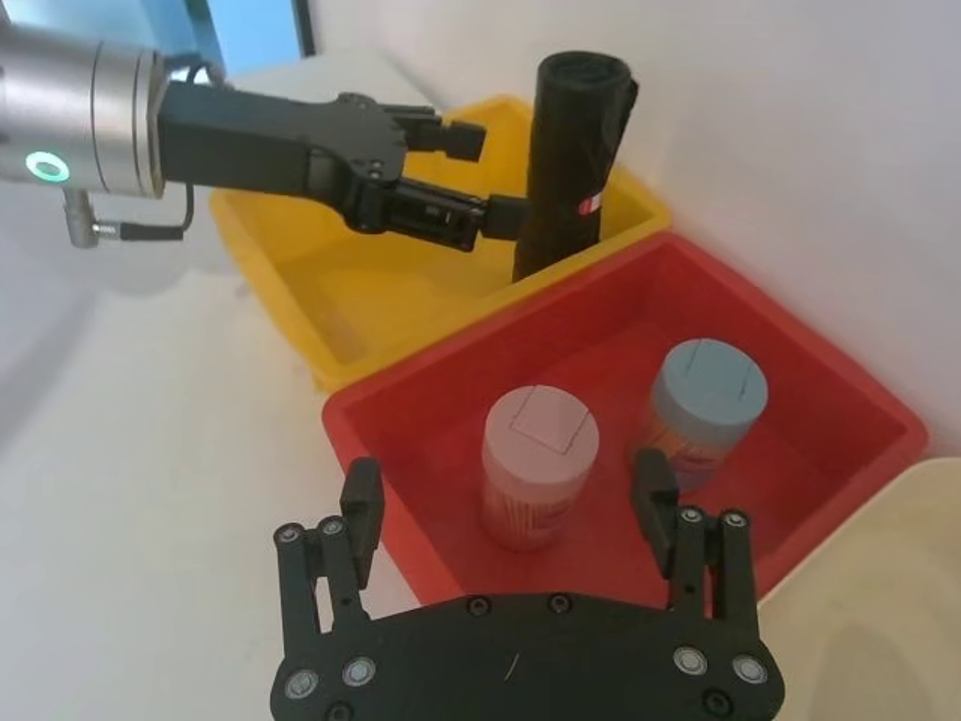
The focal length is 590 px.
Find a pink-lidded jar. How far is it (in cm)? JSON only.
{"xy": [539, 458], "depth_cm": 24.6}
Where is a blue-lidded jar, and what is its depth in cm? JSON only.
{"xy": [710, 401], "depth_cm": 26.8}
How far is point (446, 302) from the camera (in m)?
0.403
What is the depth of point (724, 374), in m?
0.276
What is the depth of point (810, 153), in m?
0.298
